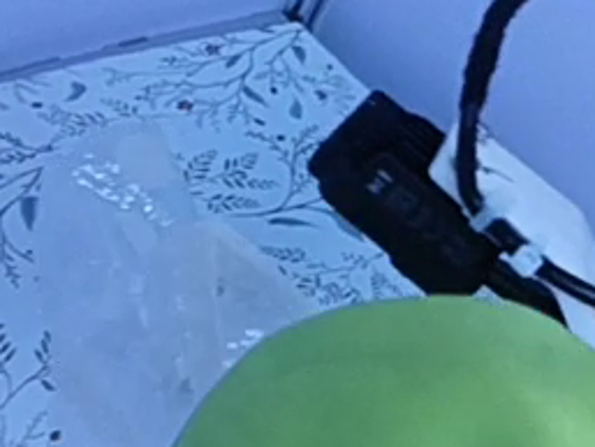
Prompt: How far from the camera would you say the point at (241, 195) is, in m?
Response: I'd estimate 0.604 metres.

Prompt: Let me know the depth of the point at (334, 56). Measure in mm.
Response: 789 millimetres.

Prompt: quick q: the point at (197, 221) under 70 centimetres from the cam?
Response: Yes

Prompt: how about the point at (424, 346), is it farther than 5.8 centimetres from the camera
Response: Yes

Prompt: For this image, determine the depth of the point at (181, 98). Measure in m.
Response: Roughly 0.656 metres.

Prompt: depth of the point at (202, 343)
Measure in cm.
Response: I'd say 49.8 centimetres.

